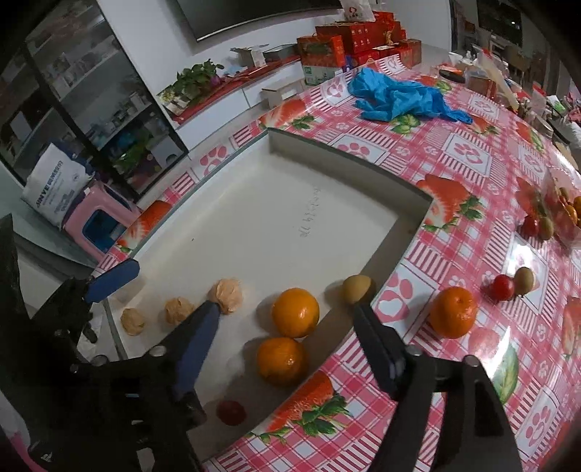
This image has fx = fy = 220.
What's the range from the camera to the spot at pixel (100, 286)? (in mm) 130 millimetres
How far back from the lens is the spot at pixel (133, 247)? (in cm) 23.7 centimetres
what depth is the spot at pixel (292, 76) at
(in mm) 1406 millimetres
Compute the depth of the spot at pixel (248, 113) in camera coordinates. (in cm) 140.5 centimetres
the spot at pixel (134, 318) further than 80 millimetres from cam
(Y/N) Y
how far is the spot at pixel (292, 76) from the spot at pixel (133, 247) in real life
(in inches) 71.8 inches
